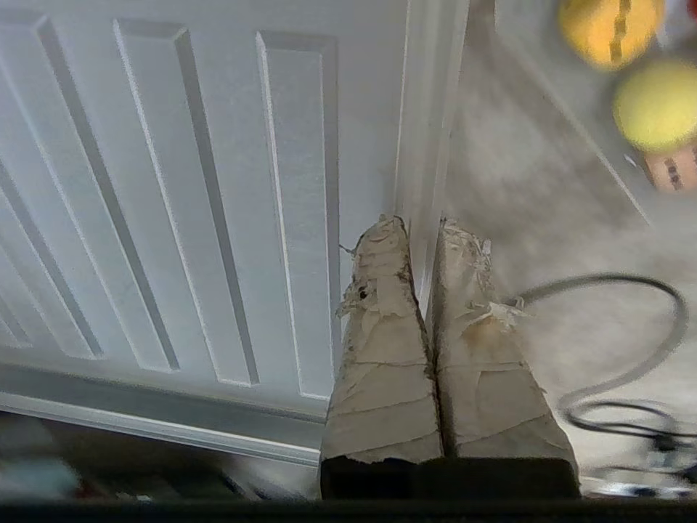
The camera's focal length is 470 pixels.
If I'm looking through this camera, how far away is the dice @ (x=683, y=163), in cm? 37.4
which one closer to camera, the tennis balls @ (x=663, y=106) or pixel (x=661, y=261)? tennis balls @ (x=663, y=106)
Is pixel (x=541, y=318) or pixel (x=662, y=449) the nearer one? pixel (x=541, y=318)
